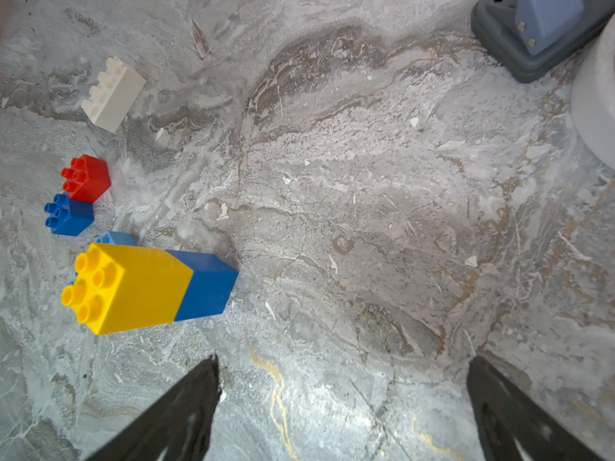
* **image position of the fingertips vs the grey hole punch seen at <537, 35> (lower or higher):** lower
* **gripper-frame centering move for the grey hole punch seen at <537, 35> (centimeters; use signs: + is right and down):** +9.2, -11.0
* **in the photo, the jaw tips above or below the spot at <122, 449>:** above
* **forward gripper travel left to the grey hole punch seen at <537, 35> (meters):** 0.088
